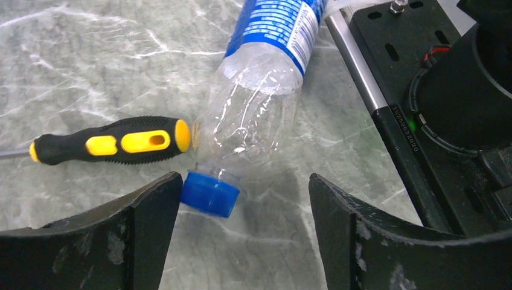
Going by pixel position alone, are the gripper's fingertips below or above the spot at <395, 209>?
above
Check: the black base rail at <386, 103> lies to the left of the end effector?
no
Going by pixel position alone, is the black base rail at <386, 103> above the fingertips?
yes
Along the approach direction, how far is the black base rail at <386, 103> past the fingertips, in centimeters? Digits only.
6.0
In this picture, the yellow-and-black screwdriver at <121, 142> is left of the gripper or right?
left
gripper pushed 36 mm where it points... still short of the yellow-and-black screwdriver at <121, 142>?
no
